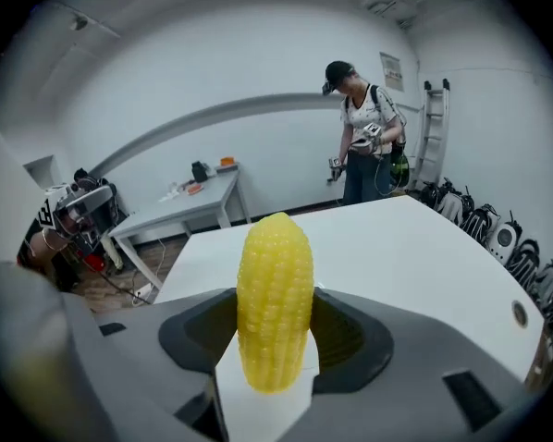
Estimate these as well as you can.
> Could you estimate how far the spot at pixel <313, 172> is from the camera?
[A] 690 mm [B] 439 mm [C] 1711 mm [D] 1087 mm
C
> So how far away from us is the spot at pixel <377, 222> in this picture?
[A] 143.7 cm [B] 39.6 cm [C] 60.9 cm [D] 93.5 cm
B
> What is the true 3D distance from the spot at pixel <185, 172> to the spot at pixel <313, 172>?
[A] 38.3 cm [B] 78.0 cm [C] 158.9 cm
C
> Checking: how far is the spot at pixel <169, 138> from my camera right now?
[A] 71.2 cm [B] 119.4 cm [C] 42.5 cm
B
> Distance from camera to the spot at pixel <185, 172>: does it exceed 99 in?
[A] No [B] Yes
A
